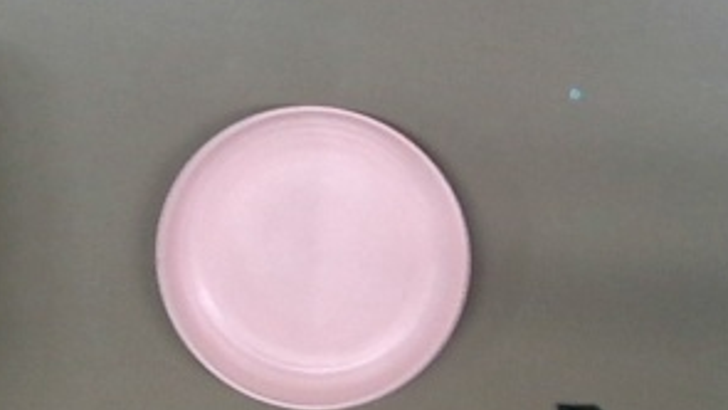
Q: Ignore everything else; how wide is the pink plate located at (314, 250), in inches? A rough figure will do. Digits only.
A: 8
